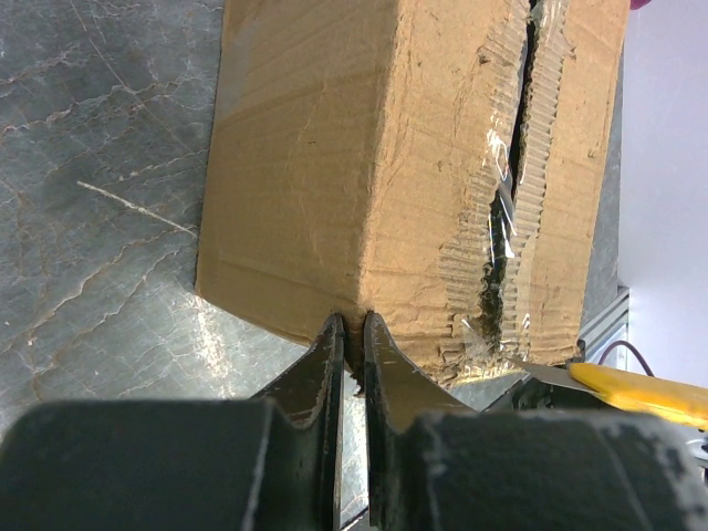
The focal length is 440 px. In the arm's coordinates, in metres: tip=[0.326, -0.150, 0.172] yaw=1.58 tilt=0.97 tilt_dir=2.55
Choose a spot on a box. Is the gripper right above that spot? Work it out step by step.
Box: at (372, 157)
Where the gripper would land: (242, 290)
Offset right in the image ~ -0.002 m
Offset up in the image ~ 0.054 m
Image right, in the arm's axes = (cos(yaw), sin(yaw)) = (cos(1.58), sin(1.58)) = (-0.009, 1.000)
Image up, in the arm's axes = (-sin(yaw), cos(yaw)) = (-1.000, -0.009)
Move = offset right * image right + offset up * image up = -0.002 * (-0.009, 1.000) + 0.054 * (-1.000, -0.009) = (-0.054, -0.002) m
New position = tip + move = (0.326, -0.150) + (-0.054, -0.002) = (0.272, -0.152) m
Length of the move = sqrt((-0.054)**2 + (-0.002)**2) = 0.054 m
Lined up (within 0.02 m)? 0.054 >= 0.02, so no
